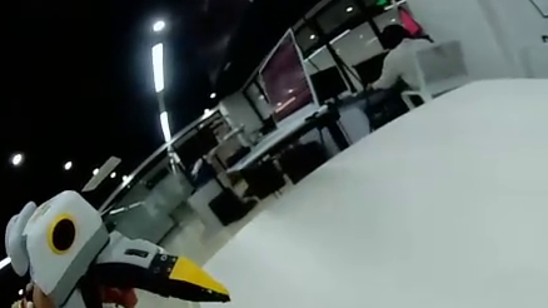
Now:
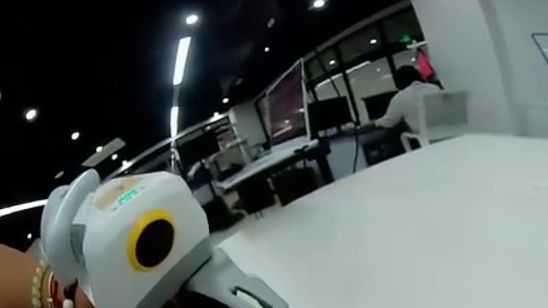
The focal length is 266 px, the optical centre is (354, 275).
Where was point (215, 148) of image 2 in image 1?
[214, 142]
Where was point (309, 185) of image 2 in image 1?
[318, 159]
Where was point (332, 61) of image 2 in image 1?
[312, 36]
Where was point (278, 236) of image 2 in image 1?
[309, 205]
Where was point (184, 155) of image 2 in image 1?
[184, 156]
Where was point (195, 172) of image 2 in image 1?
[198, 169]
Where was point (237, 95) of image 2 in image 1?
[224, 87]
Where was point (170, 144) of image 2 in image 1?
[167, 149]
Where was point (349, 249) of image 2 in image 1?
[397, 203]
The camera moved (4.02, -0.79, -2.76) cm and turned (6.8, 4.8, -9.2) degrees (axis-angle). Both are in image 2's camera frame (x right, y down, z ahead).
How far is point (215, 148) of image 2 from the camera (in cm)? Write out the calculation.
Match in image 1: (214, 142)
Lens distortion: too large to triangulate
Estimated depth: about 279.0 cm
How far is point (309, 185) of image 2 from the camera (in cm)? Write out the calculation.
Match in image 1: (318, 159)
Lens distortion: too large to triangulate
Estimated depth: about 234.9 cm
